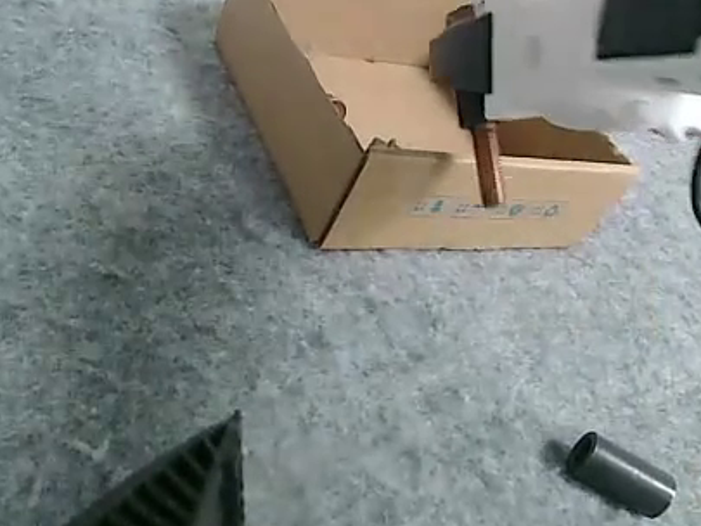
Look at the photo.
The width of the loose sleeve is 0.7 inches.
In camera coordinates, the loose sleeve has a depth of 11.0 inches.
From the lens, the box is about 13.0 inches away.
